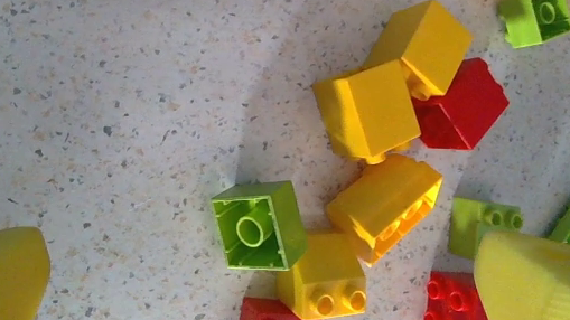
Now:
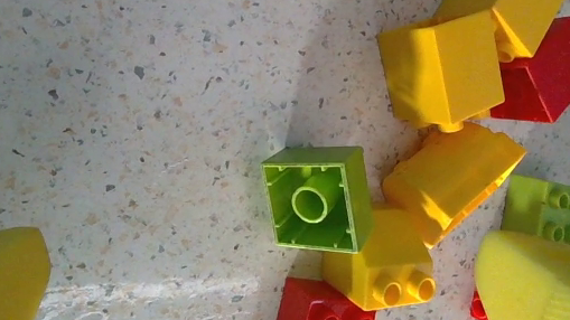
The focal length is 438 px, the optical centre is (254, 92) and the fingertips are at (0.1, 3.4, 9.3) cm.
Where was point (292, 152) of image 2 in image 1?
[240, 188]
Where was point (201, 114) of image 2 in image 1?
[160, 161]
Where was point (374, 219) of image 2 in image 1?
[308, 242]
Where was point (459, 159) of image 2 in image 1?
[383, 186]
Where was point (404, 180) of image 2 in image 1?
[338, 207]
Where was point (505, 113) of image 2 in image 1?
[438, 143]
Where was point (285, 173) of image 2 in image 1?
[233, 207]
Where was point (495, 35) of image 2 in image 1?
[408, 79]
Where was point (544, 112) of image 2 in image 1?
[462, 141]
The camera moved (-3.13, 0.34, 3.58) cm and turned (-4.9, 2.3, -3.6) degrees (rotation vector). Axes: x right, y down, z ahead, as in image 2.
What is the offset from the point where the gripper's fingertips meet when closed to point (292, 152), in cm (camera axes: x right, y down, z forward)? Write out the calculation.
In image 1: (240, 188)
Lens distortion: small
Corrected for the turn = (240, 188) rotated by (4.9, -2.3, 3.6) degrees = (218, 148)
Parallax in x = 218 - 292 = -74 px
Pixels from centre = 218 - 254 = -36 px
Depth = (focal length · move right - pixels from centre · move ahead) / parallax = (438 · (-3.13) - (-36) · 3.58) / (-74) = (-1370.94 - (-128.88)) / (-74) = -1242.06 / (-74) = 16.8 cm
Right of the camera = (x - centre x) · depth / focal length = (292 - 254) · 16.8 / 438 = 1.5 cm
Down from the camera = (y - centre y) · depth / focal length = (152 - 92) · 16.8 / 438 = 2.3 cm
From the fingertips = (right, down, depth) - fingertips = (1.5, 2.3, 16.8) - (0.1, 3.4, 9.3) = (1.4, -1.1, 7.5) cm
Between the fingers? no
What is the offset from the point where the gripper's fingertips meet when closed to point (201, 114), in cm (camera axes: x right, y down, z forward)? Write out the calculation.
In image 1: (160, 161)
Lens distortion: small
Corrected for the turn = (160, 161) rotated by (4.9, -2.3, 3.6) degrees = (139, 117)
Parallax in x = 139 - 201 = -62 px
Pixels from centre = 139 - 254 = -115 px
Depth = (focal length · move right - pixels from centre · move ahead) / parallax = (438 · (-3.13) - (-115) · 3.58) / (-62) = (-1370.94 - (-411.7)) / (-62) = -959.24 / (-62) = 15.5 cm
Right of the camera = (x - centre x) · depth / focal length = (201 - 254) · 15.5 / 438 = -1.9 cm
Down from the camera = (y - centre y) · depth / focal length = (114 - 92) · 15.5 / 438 = 0.8 cm
From the fingertips = (right, down, depth) - fingertips = (-1.9, 0.8, 15.5) - (0.1, 3.4, 9.3) = (-2.0, -2.6, 6.2) cm
Between the fingers? no
